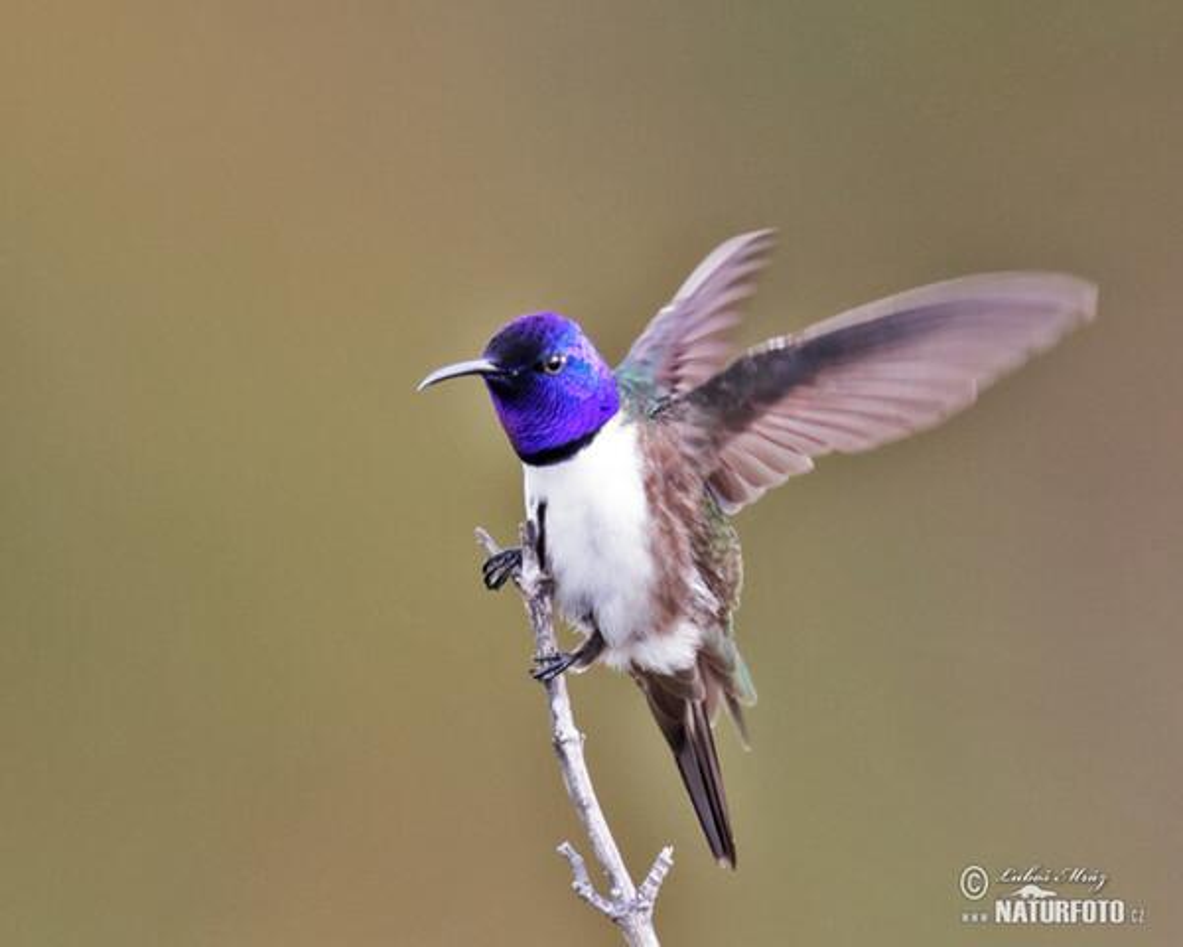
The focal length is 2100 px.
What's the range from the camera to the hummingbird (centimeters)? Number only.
38.8
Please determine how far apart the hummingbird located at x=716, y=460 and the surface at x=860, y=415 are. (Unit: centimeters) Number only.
3.1
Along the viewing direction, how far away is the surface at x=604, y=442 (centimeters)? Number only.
37.8
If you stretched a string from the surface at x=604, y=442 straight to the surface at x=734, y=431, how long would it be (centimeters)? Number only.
2.4
